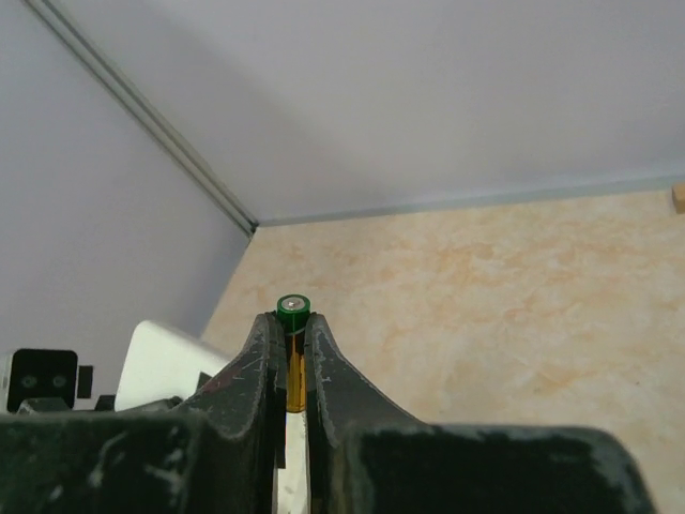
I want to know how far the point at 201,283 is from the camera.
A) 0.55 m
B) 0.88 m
B)
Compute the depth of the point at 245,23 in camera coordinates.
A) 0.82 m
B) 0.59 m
B)
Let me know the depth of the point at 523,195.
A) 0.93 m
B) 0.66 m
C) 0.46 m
B)
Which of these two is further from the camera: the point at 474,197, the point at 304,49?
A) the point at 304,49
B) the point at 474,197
B)
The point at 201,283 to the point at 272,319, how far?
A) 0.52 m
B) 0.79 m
B)
